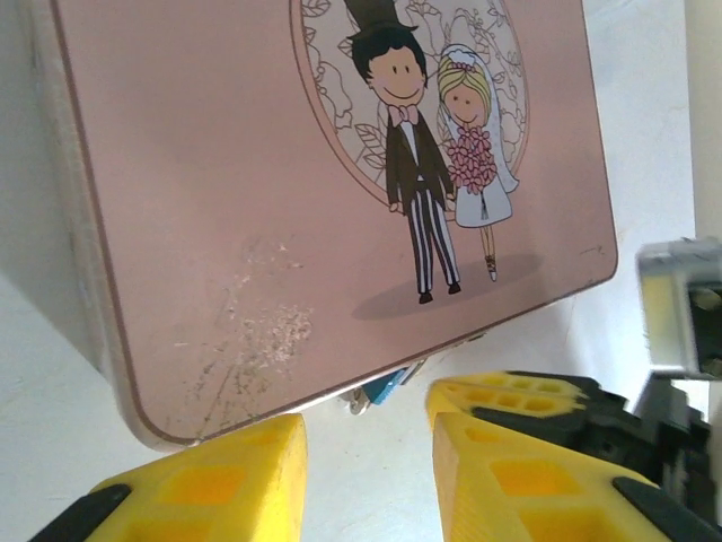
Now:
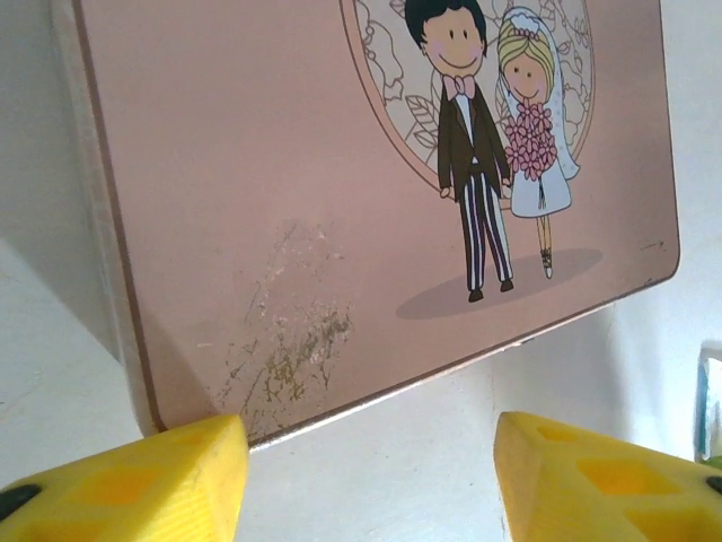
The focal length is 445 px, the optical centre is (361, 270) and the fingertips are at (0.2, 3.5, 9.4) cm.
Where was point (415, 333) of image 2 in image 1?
[370, 332]
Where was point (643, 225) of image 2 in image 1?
[582, 231]
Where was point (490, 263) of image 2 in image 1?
[438, 269]
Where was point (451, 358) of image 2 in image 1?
[405, 354]
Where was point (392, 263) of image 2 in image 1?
[347, 271]
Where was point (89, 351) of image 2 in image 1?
[67, 357]
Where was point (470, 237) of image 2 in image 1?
[419, 246]
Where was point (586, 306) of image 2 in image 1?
[530, 305]
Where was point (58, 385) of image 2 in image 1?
[38, 390]
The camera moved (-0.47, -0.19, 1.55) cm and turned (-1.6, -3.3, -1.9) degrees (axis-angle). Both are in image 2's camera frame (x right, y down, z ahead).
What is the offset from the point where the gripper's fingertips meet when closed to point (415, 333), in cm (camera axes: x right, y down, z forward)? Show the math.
Match in image 1: (370, 332)
Lens distortion: small
With the camera's turn undone = (370, 332) rotated by (1.6, 3.3, 1.9) degrees = (394, 320)
Shift in x = 394 - 415 = -21 px
Pixels from centre = 394 - 361 = 33 px
Depth = (focal length · move right - pixels from centre · move ahead) / shift = (445 · (-0.47) - 33 · 1.55) / (-21) = (-209.15 - 51.15) / (-21) = -260.3 / (-21) = 12.4 cm
Right of the camera = (x - centre x) · depth / focal length = (415 - 361) · 12.4 / 445 = 1.5 cm
Down from the camera = (y - centre y) · depth / focal length = (333 - 270) · 12.4 / 445 = 1.8 cm
From the fingertips = (right, down, depth) - fingertips = (1.5, 1.8, 12.4) - (0.2, 3.5, 9.4) = (1.3, -1.7, 3.0) cm
If I closed now, would that point be between the fingertips? no
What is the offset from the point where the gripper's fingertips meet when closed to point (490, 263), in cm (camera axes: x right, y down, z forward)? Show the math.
Match in image 1: (438, 269)
Lens distortion: small
With the camera's turn undone = (438, 269) rotated by (1.6, 3.3, 1.9) degrees = (465, 259)
Shift in x = 465 - 490 = -25 px
Pixels from centre = 465 - 361 = 104 px
Depth = (focal length · move right - pixels from centre · move ahead) / shift = (445 · (-0.47) - 104 · 1.55) / (-25) = (-209.15 - 161.2) / (-25) = -370.35 / (-25) = 14.8 cm
Right of the camera = (x - centre x) · depth / focal length = (490 - 361) · 14.8 / 445 = 4.3 cm
Down from the camera = (y - centre y) · depth / focal length = (263 - 270) · 14.8 / 445 = -0.2 cm
From the fingertips = (right, down, depth) - fingertips = (4.3, -0.2, 14.8) - (0.2, 3.5, 9.4) = (4.1, -3.7, 5.4) cm
If I closed now, would that point be between the fingertips? no
